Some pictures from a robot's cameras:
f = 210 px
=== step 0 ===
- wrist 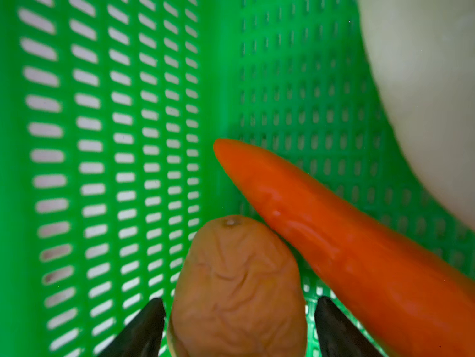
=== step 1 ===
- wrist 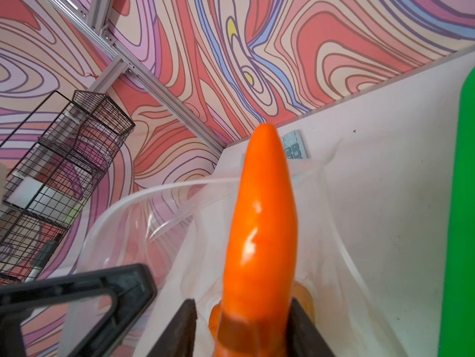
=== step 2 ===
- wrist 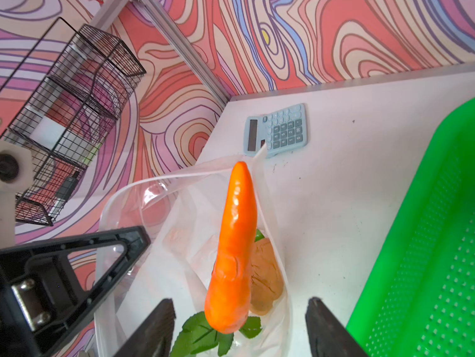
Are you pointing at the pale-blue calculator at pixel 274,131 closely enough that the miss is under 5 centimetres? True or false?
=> false
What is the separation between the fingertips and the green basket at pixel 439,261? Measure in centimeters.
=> roughly 29.0 centimetres
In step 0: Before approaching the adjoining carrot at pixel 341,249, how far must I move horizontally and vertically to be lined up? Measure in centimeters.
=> The move is 3.8 centimetres right and 3.4 centimetres up.
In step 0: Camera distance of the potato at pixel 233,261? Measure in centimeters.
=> Close to 8.3 centimetres.
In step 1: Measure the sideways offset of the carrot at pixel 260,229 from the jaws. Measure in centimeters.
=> I'd say 0.8 centimetres right.
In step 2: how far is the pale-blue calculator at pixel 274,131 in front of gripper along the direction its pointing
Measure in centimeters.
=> That'd be 43.6 centimetres.
